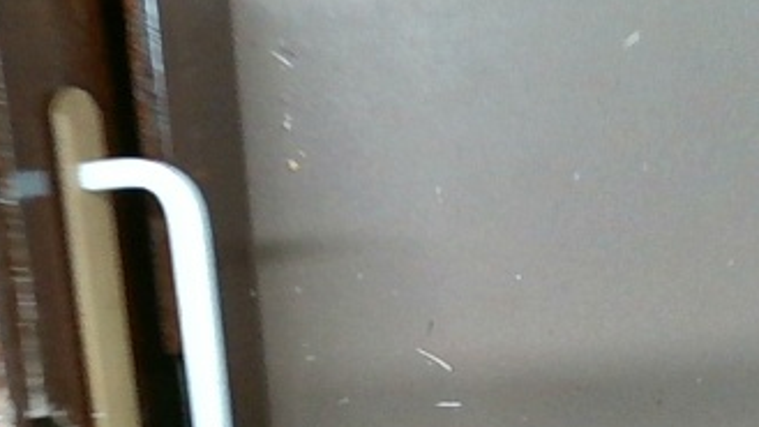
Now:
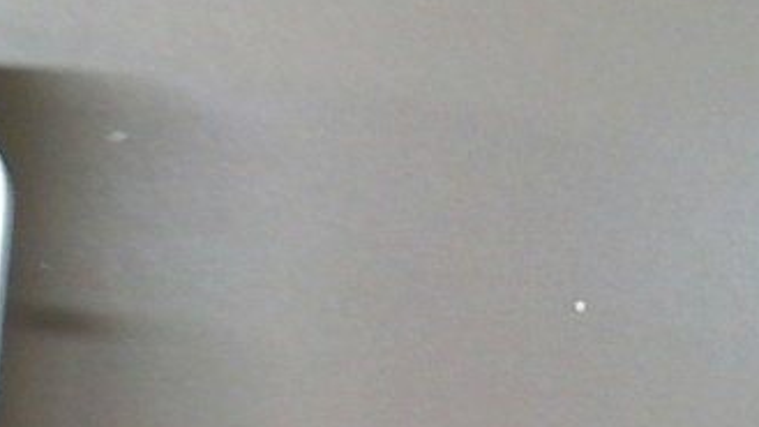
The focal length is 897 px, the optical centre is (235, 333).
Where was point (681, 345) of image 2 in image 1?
out of view
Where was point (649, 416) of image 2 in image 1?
out of view
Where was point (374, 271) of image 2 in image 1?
out of view
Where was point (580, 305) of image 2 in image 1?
out of view
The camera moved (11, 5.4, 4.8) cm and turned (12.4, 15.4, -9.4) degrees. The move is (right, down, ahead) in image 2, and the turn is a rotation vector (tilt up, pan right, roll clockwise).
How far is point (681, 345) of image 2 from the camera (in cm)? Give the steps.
Match in image 1: out of view, so can't triangulate
Depth ≈ 34.4 cm
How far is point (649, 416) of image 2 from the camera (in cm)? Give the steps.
Match in image 1: out of view, so can't triangulate
Depth ≈ 34.3 cm
